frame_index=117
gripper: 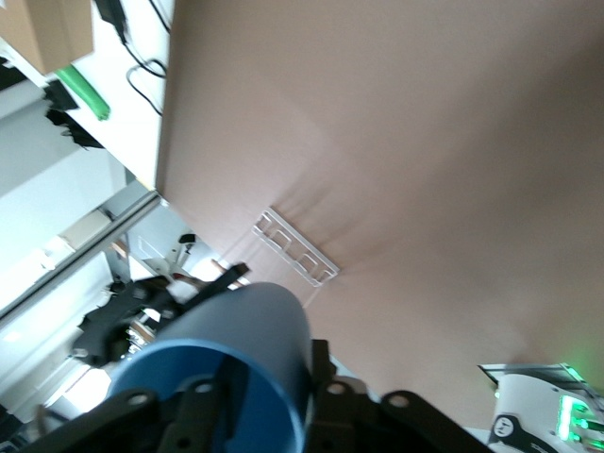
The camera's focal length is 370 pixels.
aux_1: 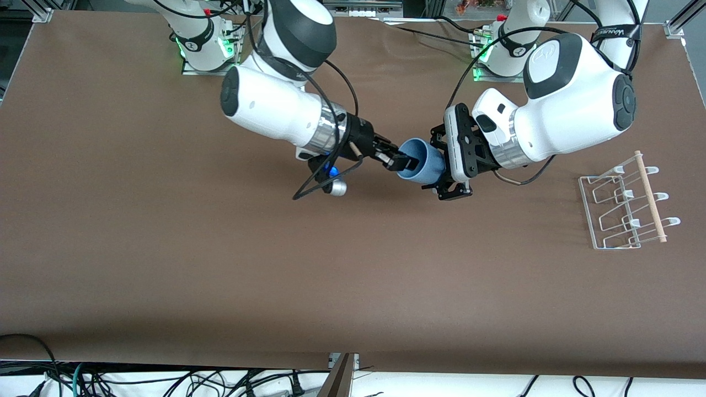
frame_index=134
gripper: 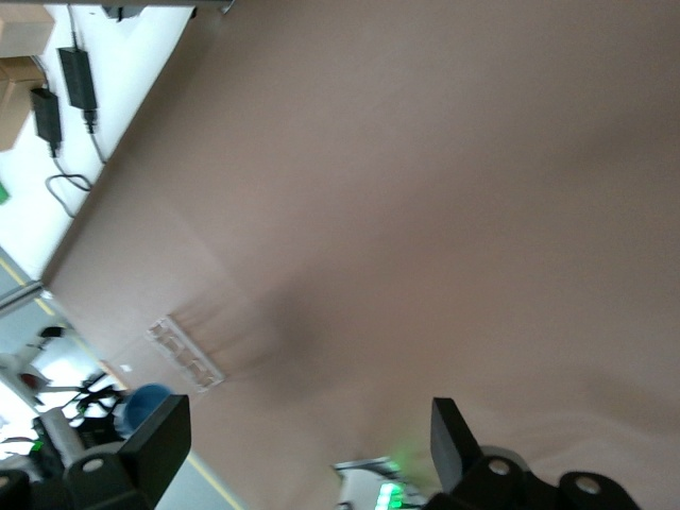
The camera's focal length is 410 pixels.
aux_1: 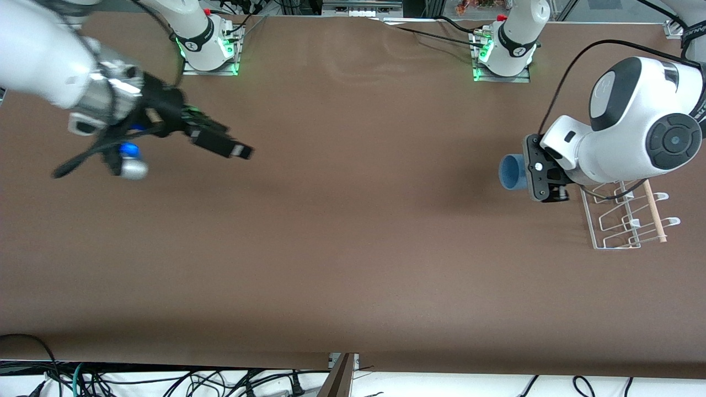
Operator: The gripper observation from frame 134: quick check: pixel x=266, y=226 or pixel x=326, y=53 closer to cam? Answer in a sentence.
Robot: Of pixel x=266, y=226 and pixel x=326, y=53, the shallower in depth is pixel x=326, y=53.
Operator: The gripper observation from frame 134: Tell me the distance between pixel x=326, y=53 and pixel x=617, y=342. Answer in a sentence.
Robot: From pixel x=326, y=53 to pixel x=617, y=342 it is 61.0 cm.
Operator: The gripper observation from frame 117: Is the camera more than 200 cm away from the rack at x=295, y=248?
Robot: no
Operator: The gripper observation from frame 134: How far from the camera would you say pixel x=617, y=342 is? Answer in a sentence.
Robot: The distance between the lens and pixel x=617, y=342 is 61.5 cm.
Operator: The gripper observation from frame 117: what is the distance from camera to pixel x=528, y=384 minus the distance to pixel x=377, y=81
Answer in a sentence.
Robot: Relative to pixel x=377, y=81, pixel x=528, y=384 is further back by 21.8 cm.
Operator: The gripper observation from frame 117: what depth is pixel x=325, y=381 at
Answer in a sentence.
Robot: Pixel x=325, y=381 lies at roughly 12.2 cm from the camera.
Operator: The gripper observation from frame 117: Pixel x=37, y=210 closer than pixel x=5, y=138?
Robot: no
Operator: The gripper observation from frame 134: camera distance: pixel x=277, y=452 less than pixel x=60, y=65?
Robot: no
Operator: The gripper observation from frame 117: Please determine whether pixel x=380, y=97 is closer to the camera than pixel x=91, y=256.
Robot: yes
